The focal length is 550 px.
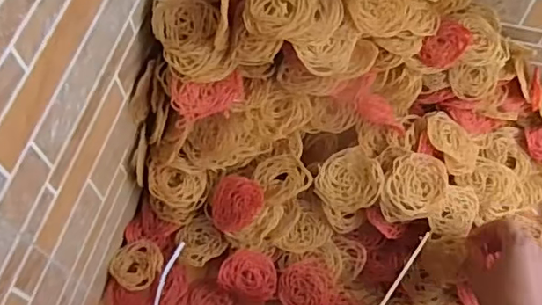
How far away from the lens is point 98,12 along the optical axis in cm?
45.3

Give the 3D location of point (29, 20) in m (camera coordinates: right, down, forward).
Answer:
(-0.157, -0.086, 0.366)

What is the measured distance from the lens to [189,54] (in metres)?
0.51

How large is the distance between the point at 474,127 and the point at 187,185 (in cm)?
32.7

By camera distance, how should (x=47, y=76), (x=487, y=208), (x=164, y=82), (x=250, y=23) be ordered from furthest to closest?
(x=487, y=208), (x=164, y=82), (x=250, y=23), (x=47, y=76)

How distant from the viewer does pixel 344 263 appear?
0.58 m

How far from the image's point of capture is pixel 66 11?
40.7 centimetres

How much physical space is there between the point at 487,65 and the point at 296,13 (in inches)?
9.99

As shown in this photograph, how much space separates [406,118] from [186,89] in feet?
0.79

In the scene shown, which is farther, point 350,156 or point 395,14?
point 350,156

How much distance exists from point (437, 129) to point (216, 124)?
9.22 inches

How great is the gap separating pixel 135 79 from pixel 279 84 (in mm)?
142

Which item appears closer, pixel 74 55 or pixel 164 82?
pixel 74 55

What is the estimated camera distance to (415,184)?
55.6 cm

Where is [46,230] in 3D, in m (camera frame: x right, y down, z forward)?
(-0.181, 0.063, 0.445)

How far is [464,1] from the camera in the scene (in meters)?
0.58

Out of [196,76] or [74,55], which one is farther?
[196,76]

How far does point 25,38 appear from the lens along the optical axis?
1.201 feet

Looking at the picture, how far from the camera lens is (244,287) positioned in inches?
22.58

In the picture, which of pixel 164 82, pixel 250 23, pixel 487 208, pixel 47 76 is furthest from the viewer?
pixel 487 208

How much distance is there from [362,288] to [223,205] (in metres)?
0.17

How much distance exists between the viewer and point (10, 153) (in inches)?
14.77

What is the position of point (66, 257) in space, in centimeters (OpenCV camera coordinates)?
(-18.1, 9.3, 48.9)
